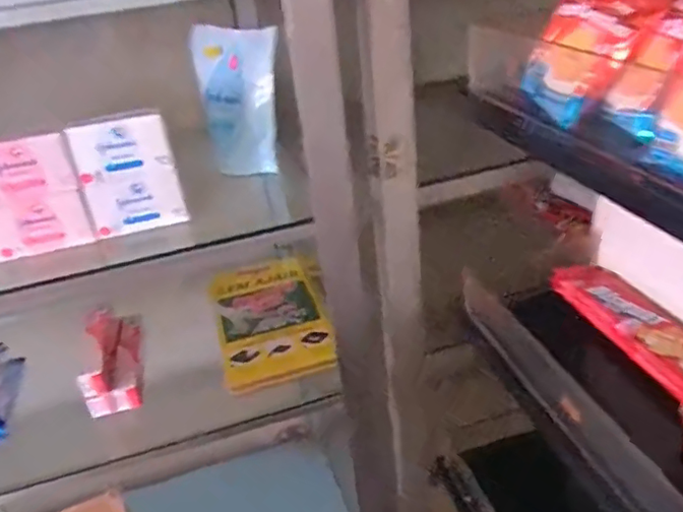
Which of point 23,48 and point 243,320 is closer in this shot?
point 23,48

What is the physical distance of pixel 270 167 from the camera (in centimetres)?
69.0

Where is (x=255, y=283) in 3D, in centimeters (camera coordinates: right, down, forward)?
(-12.6, 4.1, 85.9)

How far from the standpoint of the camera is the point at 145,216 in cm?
56.7

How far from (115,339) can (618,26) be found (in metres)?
0.647

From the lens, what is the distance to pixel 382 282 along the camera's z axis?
62.5 centimetres

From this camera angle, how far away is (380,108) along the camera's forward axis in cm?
53.0

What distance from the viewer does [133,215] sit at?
0.566 metres

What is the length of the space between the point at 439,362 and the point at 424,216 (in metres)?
0.215

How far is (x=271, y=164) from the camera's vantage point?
69.1 cm

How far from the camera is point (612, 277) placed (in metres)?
0.542

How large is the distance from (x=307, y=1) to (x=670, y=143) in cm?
28.1

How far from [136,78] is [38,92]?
0.771 ft

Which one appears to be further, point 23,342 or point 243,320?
point 23,342

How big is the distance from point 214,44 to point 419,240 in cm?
30.9

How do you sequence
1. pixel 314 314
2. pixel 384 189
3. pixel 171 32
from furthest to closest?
pixel 171 32 > pixel 314 314 > pixel 384 189

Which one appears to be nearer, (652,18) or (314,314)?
(652,18)

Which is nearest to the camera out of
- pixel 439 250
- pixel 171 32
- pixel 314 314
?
pixel 439 250

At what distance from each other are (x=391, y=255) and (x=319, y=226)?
0.101 m

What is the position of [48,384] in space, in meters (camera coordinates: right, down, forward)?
(-0.526, 0.231, 1.047)

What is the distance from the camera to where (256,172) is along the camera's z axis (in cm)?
69.0

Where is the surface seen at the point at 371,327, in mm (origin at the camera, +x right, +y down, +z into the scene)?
(33, 79, 640)

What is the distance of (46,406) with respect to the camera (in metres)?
1.072
